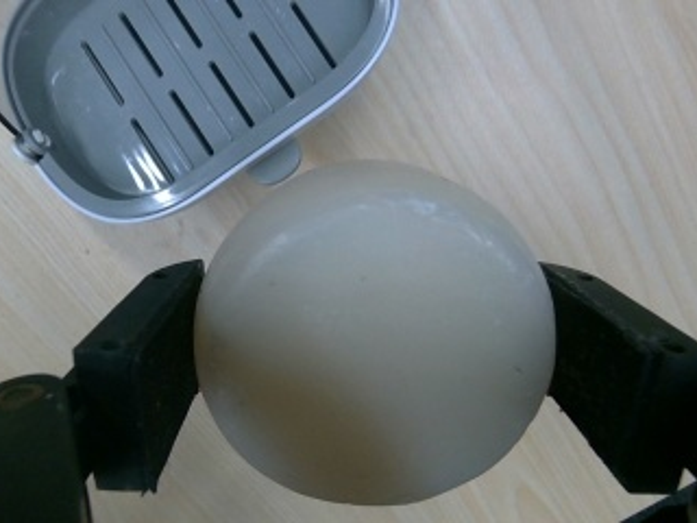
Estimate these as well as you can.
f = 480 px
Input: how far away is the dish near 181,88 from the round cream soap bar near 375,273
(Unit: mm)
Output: 126
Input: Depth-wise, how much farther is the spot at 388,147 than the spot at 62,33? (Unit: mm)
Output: 48
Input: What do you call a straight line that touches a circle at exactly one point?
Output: It is called a tangent.
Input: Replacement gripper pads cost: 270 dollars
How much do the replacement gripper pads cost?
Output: 270 dollars
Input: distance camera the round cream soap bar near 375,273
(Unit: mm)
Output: 69
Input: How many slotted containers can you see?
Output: Just one
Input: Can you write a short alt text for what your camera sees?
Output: A gripper holds a smooth, rounded off-white object above a pale wooden surface, near a grey slotted tray.
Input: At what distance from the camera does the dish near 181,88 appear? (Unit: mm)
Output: 160
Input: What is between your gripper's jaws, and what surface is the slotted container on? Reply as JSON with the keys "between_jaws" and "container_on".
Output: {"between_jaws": "smooth rounded off-white object", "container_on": "pale wooden surface"}
